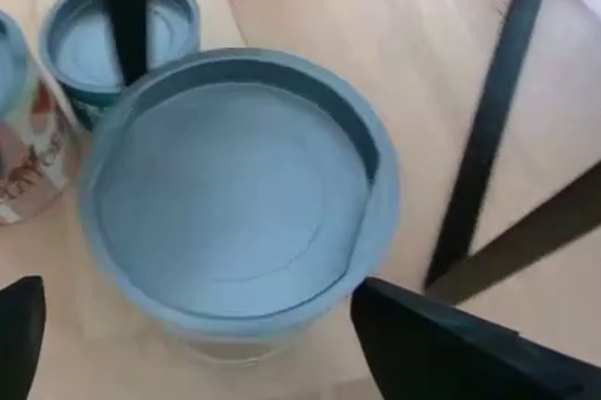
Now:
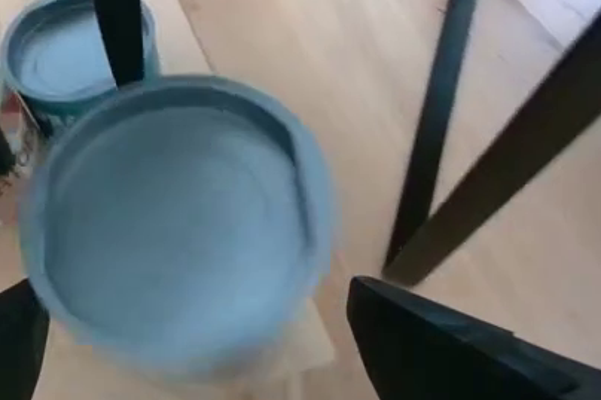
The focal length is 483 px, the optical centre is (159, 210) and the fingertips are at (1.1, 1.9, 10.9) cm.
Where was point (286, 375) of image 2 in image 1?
[318, 386]
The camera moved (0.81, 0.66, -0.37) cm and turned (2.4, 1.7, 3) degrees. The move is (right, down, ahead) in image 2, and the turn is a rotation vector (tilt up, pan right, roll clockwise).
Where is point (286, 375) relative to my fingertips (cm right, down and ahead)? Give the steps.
In image 1: (318, 386)
Lens distortion: small
With the camera's turn undone = (318, 386) rotated by (-2.4, -1.7, -3) degrees = (314, 399)
Parallax in x = 314 - 286 = 28 px
Pixels from centre = 314 - 159 = 155 px
Depth = (focal length * move right - pixels from centre * move ahead) / parallax = (483 * 0.81 - 155 * (-0.37)) / 28 = (391.23 - (-57.35)) / 28 = 448.58 / 28 = 16.0 cm
Right of the camera = (x - centre x) * depth / focal length = (286 - 159) * 16.0 / 483 = 4.2 cm
Down from the camera = (y - centre y) * depth / focal length = (375 - 210) * 16.0 / 483 = 5.5 cm
From the fingertips = (right, down, depth) - fingertips = (4.2, 5.5, 16.0) - (1.1, 1.9, 10.9) = (3.1, 3.6, 5.1) cm
Between the fingers? no
